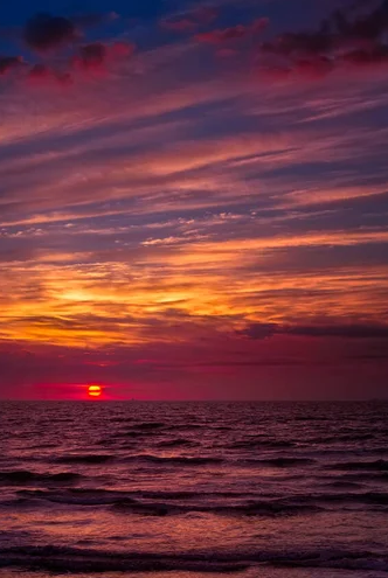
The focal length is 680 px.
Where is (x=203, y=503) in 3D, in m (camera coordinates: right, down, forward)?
(0.29, 6.37, 20.08)

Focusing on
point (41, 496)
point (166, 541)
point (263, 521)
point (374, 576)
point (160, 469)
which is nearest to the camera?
point (374, 576)

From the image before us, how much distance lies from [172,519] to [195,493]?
5.17 meters

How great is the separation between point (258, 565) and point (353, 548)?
2507mm

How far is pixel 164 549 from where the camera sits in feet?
45.1

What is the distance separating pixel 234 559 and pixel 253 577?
135 centimetres

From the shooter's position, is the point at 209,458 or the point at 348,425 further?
the point at 348,425

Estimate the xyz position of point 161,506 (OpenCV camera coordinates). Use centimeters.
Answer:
(-92, 627, 1951)

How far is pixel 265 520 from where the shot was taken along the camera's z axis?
17409 millimetres

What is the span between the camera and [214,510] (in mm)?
18756

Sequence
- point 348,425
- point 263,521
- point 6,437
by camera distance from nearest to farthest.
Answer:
point 263,521 → point 6,437 → point 348,425

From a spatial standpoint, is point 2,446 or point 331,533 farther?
point 2,446

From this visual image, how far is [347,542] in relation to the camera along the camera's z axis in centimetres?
1452

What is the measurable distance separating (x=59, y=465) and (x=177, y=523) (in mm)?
18140

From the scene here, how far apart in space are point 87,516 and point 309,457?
849 inches

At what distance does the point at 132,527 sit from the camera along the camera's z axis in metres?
16.3

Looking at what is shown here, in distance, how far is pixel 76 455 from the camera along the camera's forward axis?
37.7 metres

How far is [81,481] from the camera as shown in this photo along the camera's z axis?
2619cm

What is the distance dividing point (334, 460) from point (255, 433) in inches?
886

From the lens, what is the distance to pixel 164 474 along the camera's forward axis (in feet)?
95.2

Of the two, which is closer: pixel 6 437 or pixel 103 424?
pixel 6 437

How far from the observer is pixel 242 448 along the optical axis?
43066 mm

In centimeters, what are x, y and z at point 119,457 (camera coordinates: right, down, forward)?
(-413, 940, 3779)
